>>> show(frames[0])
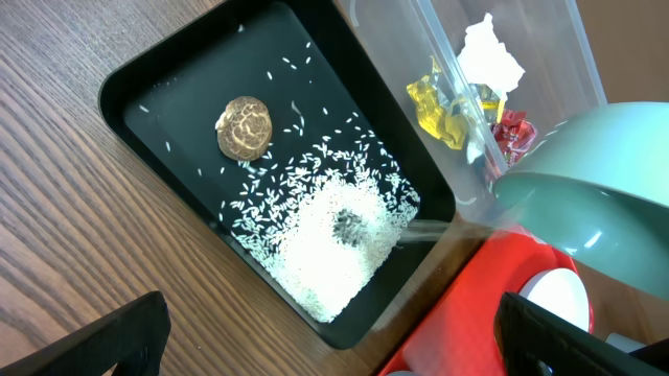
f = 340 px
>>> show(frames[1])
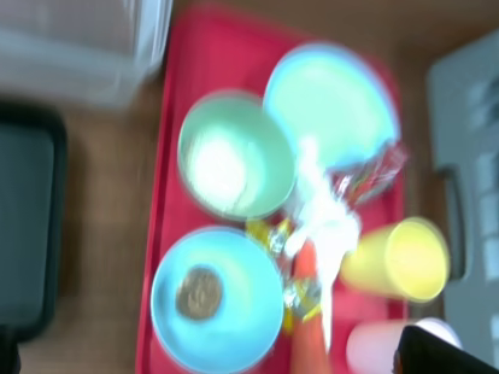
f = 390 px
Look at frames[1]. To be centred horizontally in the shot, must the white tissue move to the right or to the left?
Left.
